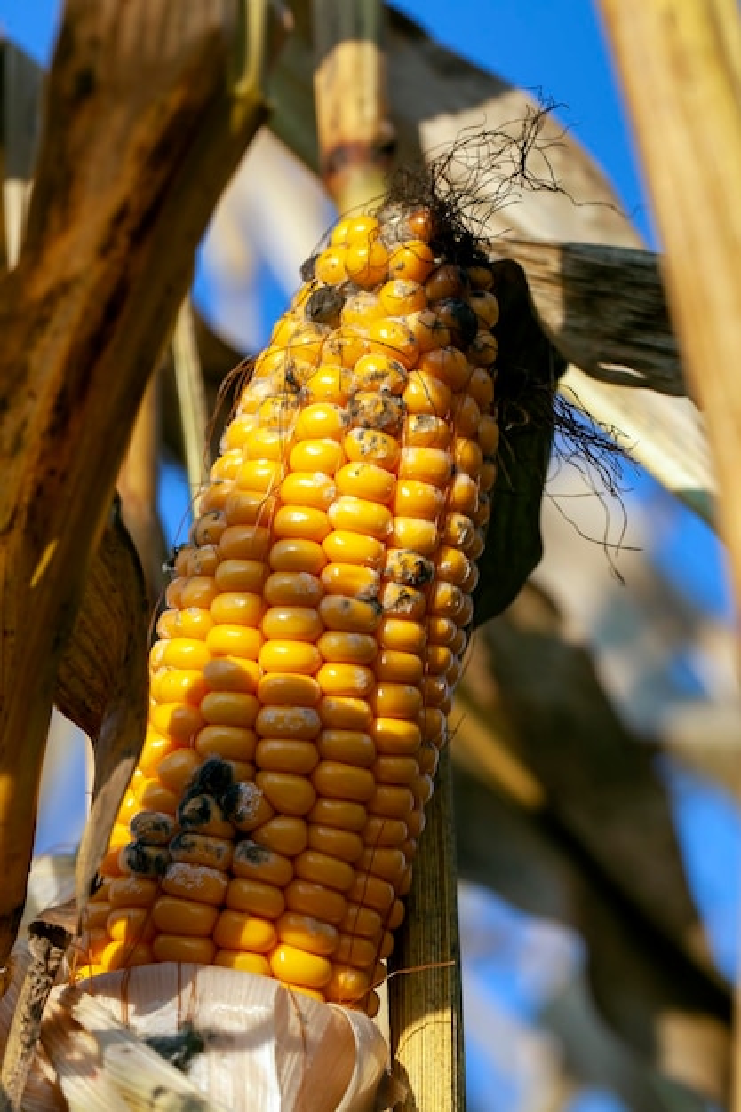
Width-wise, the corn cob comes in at 5 cm.
